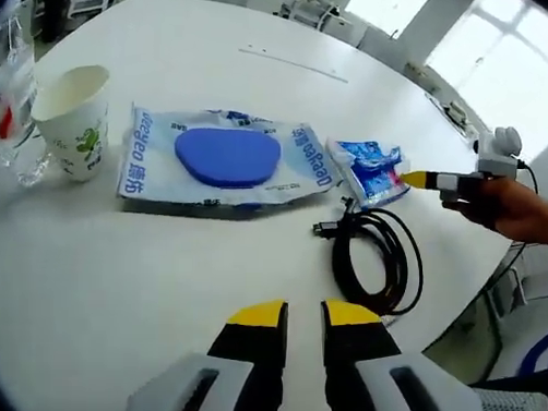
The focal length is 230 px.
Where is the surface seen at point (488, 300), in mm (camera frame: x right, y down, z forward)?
(1893, 900, 1262)

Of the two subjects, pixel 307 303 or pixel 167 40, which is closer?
pixel 307 303

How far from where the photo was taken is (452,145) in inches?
25.98

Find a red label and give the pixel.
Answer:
(7, 105)

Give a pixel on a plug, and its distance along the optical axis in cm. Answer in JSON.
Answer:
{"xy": [371, 260], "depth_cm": 21.9}

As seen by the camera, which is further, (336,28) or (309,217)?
(336,28)

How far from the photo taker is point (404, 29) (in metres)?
2.098

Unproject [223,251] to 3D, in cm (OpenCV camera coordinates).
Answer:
(-4.0, 3.5, 17.3)

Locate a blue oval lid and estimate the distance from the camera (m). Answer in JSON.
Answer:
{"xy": [222, 156], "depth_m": 0.209}

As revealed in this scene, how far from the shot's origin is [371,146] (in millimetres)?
303

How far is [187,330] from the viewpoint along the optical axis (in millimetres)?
131

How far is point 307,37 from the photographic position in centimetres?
67.3

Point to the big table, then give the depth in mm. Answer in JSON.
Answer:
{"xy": [112, 268], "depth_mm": 132}

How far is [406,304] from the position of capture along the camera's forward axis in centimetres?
20.1

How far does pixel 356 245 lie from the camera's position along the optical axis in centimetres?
22.3

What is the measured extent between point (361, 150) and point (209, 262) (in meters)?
0.235

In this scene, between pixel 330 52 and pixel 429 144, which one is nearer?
pixel 429 144

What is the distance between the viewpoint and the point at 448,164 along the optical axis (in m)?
0.507

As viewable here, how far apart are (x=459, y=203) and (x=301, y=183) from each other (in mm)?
236

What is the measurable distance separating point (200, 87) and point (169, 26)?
0.315 m

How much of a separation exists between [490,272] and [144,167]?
23.88 inches
